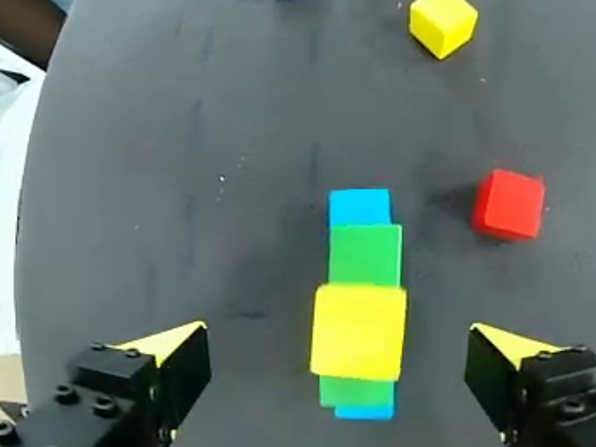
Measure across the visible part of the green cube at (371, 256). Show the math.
Physical size ≈ 2.9 cm
Edges: (330, 256), (401, 256)
Size in pixels = 401 − 330 = 71 px
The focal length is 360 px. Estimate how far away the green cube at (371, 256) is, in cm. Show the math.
Depth = focal length × physical size / size in pixels = 360 × 2.9 / 71 = 14.7 cm
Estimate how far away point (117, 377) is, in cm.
6.2
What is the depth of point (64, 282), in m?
0.235
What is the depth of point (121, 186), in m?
0.240
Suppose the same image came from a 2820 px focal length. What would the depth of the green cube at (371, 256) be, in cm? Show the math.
Depth = focal length × physical size / size in pixels = 2820 × 2.9 / 71 = 115.2 cm
